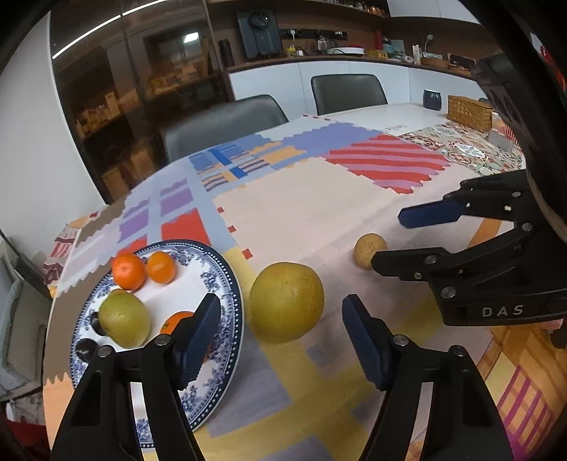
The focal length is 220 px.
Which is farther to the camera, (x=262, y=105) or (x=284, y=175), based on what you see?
(x=262, y=105)

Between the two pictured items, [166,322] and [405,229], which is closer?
[166,322]

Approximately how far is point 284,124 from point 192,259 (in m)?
0.529

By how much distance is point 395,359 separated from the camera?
65mm

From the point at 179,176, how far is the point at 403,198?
1.379 feet

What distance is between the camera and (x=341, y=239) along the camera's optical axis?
201 mm

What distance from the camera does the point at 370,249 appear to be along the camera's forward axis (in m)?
0.159

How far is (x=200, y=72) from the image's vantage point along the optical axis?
822mm

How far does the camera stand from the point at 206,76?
0.823m

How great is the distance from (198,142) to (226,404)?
0.588 meters

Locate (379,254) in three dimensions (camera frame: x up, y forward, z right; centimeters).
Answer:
(-0.8, 13.1, 6.3)

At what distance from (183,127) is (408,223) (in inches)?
22.88

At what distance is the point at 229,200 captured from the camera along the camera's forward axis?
29.2 centimetres

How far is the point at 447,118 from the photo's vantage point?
20.61 inches

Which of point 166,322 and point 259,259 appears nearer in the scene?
point 166,322

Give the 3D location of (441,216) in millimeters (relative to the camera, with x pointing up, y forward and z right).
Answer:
(19, 134, 123)

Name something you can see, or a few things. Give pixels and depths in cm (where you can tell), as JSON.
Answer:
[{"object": "dark jar", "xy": [431, 99], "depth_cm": 59.7}, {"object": "large yellow-green fruit", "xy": [286, 301], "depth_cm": 11.9}, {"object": "blue-patterned plate", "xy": [227, 291], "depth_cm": 16.6}, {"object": "wicker basket", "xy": [470, 112]}, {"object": "small tan fruit", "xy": [369, 248], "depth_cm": 15.9}, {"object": "green fruit", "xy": [124, 319], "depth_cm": 12.8}]

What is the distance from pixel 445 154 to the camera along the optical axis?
1.010ft
